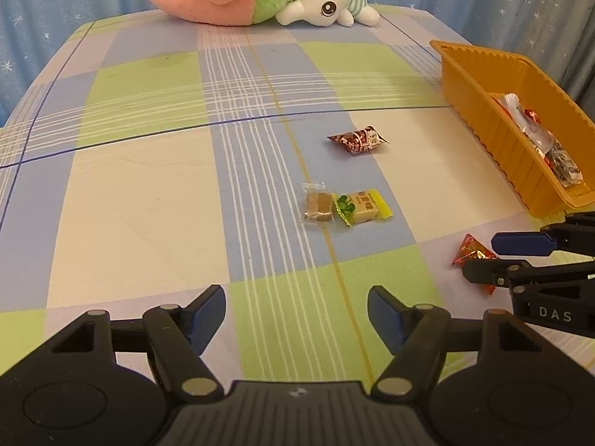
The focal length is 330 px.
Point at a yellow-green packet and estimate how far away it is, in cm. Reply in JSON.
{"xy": [362, 206], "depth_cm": 25.9}
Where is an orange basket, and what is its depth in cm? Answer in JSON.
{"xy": [535, 182], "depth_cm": 26.2}
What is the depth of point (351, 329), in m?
0.209
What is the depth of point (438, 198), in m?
0.289
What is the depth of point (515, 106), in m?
0.365
